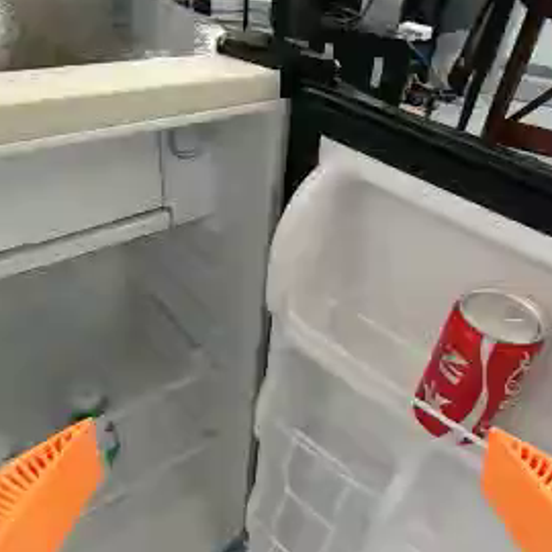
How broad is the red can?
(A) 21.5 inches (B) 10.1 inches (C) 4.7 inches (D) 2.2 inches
(D) 2.2 inches
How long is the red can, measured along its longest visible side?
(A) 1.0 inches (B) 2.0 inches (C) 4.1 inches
(C) 4.1 inches
